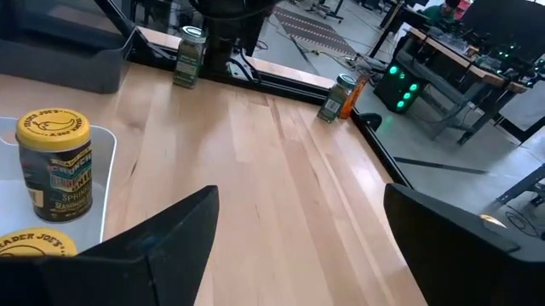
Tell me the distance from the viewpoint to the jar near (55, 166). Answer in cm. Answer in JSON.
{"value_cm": 23.5}
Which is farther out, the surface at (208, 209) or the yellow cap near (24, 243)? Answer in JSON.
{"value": "yellow cap near (24, 243)"}
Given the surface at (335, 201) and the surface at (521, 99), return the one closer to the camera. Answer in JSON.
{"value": "surface at (335, 201)"}
